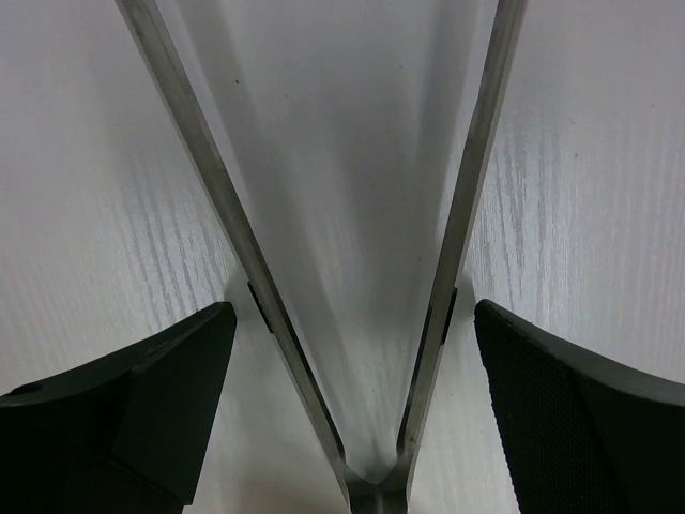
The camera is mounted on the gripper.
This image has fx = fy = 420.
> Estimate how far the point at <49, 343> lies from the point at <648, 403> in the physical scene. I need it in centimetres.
around 18.0 centimeters
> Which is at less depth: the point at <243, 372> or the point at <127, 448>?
the point at <127, 448>
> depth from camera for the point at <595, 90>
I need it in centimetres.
around 12.9 centimeters
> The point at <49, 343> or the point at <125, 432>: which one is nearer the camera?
the point at <125, 432>
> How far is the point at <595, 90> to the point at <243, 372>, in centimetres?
around 15.3 centimeters
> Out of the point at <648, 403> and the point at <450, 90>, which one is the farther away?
the point at <450, 90>
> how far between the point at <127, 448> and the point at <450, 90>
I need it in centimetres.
around 12.6 centimeters
